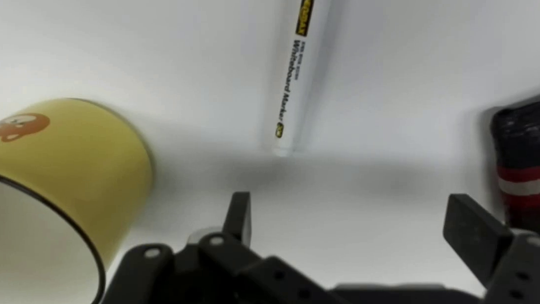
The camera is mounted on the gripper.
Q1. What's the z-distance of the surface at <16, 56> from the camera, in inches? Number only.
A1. 7.8

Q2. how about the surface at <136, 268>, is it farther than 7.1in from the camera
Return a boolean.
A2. False

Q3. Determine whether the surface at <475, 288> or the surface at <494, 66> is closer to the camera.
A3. surface at <494, 66>

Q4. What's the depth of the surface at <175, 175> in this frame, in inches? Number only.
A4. 9.2

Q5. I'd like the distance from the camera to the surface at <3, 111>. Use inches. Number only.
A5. 8.5

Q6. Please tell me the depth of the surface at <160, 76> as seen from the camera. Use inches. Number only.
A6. 7.9

